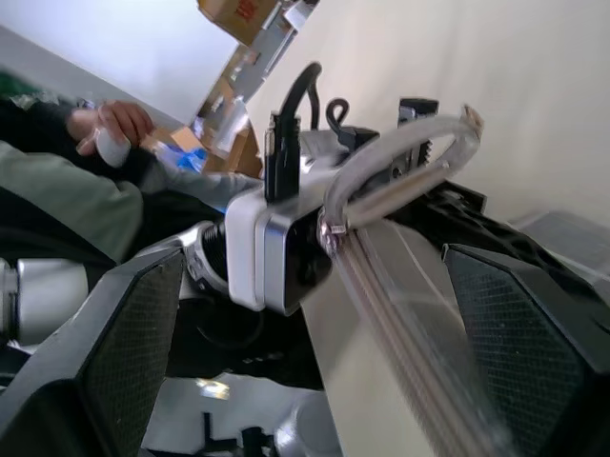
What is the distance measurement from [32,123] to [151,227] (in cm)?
34.0

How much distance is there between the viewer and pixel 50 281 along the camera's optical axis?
0.281 meters

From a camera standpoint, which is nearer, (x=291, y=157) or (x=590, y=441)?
(x=590, y=441)

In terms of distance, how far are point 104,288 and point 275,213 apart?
0.080 metres

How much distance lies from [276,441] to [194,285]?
8.17 inches

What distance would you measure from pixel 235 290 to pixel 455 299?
9.3cm

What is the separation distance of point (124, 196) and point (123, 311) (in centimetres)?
82.6

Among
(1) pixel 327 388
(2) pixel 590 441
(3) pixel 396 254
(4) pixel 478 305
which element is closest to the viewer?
(2) pixel 590 441

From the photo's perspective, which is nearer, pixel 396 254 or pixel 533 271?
pixel 533 271

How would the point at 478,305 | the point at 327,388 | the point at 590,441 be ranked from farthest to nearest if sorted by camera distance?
the point at 327,388, the point at 478,305, the point at 590,441

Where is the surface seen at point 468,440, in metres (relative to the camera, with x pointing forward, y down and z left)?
(0.075, 0.043, -0.034)

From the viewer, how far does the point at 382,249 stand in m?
0.120

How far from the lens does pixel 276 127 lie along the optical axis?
15.1 cm

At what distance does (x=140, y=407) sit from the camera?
74mm

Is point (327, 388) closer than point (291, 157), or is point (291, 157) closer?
point (291, 157)

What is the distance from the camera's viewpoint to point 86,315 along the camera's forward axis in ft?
0.214

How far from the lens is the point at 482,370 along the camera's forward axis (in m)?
0.082

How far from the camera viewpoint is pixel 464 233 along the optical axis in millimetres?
139

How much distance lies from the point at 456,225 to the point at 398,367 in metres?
0.066

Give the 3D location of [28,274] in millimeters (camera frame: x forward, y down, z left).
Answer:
(275, 34, 201)

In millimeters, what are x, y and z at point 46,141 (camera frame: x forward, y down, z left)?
(828, -194, 565)

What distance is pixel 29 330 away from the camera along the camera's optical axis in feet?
0.862

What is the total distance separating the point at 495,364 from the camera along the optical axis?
7.8 cm
